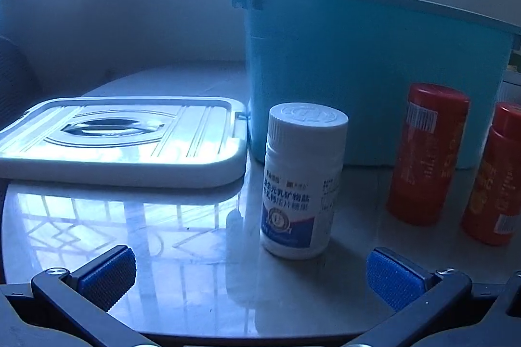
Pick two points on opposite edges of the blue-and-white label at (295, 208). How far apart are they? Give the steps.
Real size ≈ 4.3 cm
Opposite edges: (262, 205), (332, 213)
Size in the image = sqrt((332 - 262)^2 + (213 - 205)^2) = 70 px
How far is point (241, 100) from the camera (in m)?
0.57
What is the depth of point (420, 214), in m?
0.26
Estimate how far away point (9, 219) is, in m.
0.24
